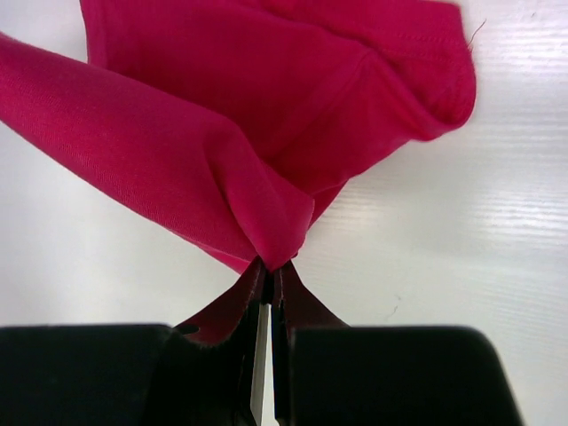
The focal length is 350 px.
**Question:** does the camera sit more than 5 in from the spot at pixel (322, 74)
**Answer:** yep

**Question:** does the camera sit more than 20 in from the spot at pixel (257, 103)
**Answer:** nope

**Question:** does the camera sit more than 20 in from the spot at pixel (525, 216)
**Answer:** nope

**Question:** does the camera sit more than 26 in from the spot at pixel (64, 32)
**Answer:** nope

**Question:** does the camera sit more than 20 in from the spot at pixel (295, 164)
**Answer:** nope

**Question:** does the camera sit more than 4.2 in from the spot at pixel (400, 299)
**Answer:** yep

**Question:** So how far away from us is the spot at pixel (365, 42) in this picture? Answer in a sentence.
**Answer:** That's 7.7 in.

